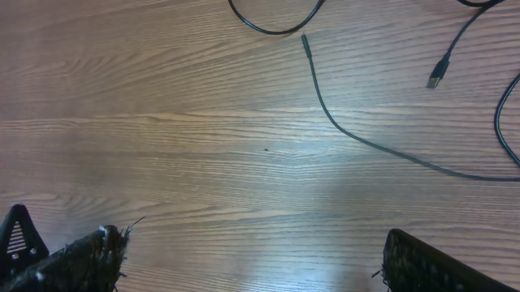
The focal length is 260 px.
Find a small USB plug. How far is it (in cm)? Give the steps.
Pixel: (437, 74)
Edge pixels: (429, 87), (449, 55)
Size in pixels = √((449 - 429)² + (87 - 55)²) = 38 px
Real size ≈ 5.0 cm
Depth = focal length · real size / size in pixels = 260 · 5.0 / 38 = 34.2 cm
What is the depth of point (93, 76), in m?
0.537
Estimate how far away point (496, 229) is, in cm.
34.2
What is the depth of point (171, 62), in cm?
48.6
